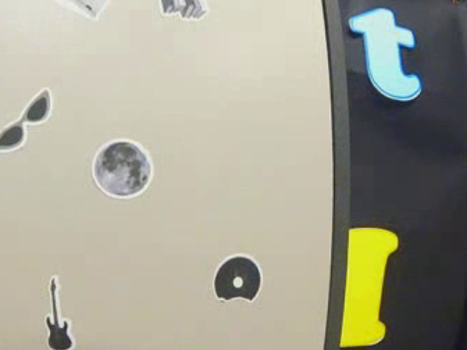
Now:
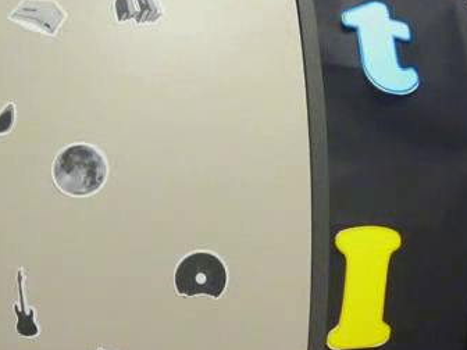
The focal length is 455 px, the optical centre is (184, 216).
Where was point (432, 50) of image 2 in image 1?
[435, 58]
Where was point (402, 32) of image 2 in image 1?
[406, 39]
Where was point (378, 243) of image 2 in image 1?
[377, 245]
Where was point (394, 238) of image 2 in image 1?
[391, 240]
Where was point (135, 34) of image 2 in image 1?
[177, 27]
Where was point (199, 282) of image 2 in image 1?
[236, 286]
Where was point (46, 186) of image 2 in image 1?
[85, 184]
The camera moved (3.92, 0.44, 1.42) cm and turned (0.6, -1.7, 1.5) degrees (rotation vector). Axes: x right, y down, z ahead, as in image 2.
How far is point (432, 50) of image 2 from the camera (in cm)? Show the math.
Match in image 1: (435, 58)
Lens distortion: too large to triangulate
Estimated depth ~ 100.2 cm
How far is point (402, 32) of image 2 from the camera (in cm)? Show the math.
Match in image 1: (406, 39)
Lens distortion: too large to triangulate
Estimated depth ~ 98.7 cm
